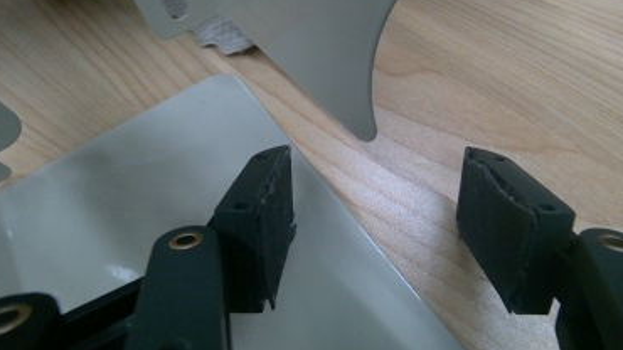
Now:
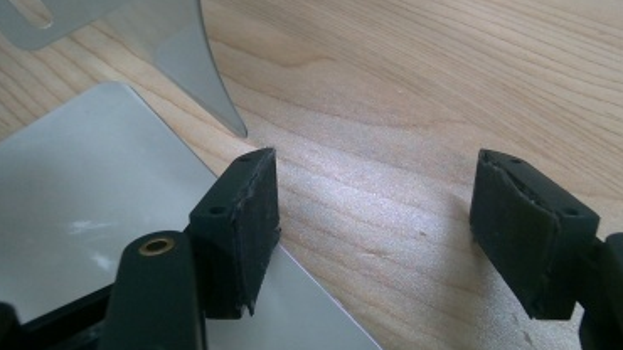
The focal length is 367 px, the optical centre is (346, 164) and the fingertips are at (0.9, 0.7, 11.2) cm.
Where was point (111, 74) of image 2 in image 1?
[224, 68]
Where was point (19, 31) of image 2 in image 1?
[159, 20]
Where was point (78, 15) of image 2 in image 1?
[209, 9]
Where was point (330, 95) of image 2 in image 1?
[436, 108]
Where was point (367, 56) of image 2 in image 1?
[474, 73]
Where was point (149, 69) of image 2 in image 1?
[259, 65]
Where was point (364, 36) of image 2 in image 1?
[472, 52]
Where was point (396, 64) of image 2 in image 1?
[504, 84]
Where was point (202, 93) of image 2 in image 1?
[315, 90]
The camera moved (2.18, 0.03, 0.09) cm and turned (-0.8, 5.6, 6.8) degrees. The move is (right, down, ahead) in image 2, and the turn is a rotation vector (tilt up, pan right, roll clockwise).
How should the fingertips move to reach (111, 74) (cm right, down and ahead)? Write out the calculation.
In image 1: (224, 68)
Lens distortion: small
Without the rotation = (224, 68) rotated by (0.8, -5.6, -6.8) degrees = (171, 77)
Parallax in x = 171 - 111 = 60 px
Pixels from centre = 171 - 346 = -175 px
Depth = (focal length * move right - pixels from centre * move ahead) / parallax = (367 * 2.18 - (-175) * 0.09) / 60 = (800.06 - (-15.75)) / 60 = 815.81 / 60 = 13.6 cm
Right of the camera = (x - centre x) * depth / focal length = (111 - 346) * 13.6 / 367 = -8.7 cm
Down from the camera = (y - centre y) * depth / focal length = (74 - 164) * 13.6 / 367 = -3.3 cm
From the fingertips = (right, down, depth) - fingertips = (-8.7, -3.3, 13.6) - (0.9, 0.7, 11.2) = (-9.6, -4.0, 2.4) cm
If I closed now, would that point be between the fingertips? no
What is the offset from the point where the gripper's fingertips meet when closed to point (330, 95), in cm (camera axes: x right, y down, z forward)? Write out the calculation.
In image 1: (436, 108)
Lens distortion: small
Without the rotation = (436, 108) rotated by (0.8, -5.6, -6.8) degrees = (392, 96)
Parallax in x = 392 - 330 = 62 px
Pixels from centre = 392 - 346 = 46 px
Depth = (focal length * move right - pixels from centre * move ahead) / parallax = (367 * 2.18 - 46 * 0.09) / 62 = (800.06 - 4.14) / 62 = 795.92 / 62 = 12.8 cm
Right of the camera = (x - centre x) * depth / focal length = (330 - 346) * 12.8 / 367 = -0.6 cm
Down from the camera = (y - centre y) * depth / focal length = (95 - 164) * 12.8 / 367 = -2.4 cm
From the fingertips = (right, down, depth) - fingertips = (-0.6, -2.4, 12.8) - (0.9, 0.7, 11.2) = (-1.5, -3.1, 1.6) cm
If I closed now, would that point be between the fingertips? no
